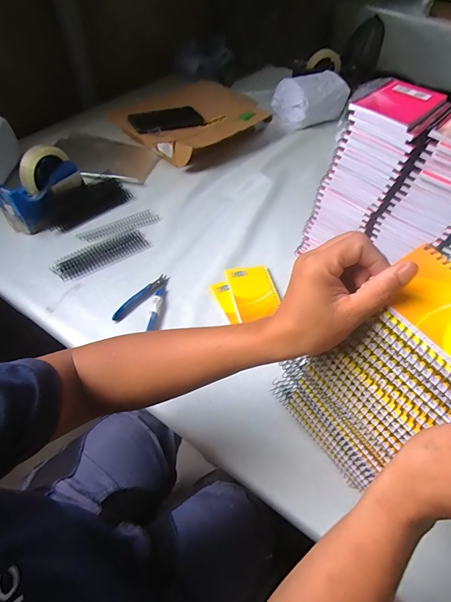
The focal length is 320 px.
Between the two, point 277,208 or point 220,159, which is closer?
point 277,208

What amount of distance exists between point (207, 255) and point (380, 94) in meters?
0.358

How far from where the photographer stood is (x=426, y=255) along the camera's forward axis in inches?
10.58

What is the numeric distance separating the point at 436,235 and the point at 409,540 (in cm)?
37.8

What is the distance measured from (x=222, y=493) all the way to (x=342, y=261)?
0.477 m

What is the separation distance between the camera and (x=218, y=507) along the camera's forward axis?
51.6cm

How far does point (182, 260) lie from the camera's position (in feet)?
1.980

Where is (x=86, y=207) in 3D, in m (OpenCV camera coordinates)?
(-0.280, -0.187, 0.642)

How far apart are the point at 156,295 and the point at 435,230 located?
0.430 meters

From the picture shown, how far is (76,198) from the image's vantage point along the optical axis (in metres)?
0.632

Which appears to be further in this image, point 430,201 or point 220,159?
point 220,159

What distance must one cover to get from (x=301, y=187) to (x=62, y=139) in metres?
0.612

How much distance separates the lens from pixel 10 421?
0.769ft

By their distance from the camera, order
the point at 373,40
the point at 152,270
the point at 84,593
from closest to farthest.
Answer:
the point at 84,593 < the point at 152,270 < the point at 373,40

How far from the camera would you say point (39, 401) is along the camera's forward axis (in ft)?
0.830

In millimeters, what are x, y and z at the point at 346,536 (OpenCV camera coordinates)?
(89, 172, 234)

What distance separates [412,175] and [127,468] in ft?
1.978

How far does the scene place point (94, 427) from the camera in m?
0.567

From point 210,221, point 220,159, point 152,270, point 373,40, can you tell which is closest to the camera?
point 152,270

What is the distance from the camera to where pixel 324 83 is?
2.972ft

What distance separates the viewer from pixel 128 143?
830 mm

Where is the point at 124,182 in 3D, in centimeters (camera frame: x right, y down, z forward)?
(-22.6, -26.5, 71.8)

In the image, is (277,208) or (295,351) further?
(277,208)
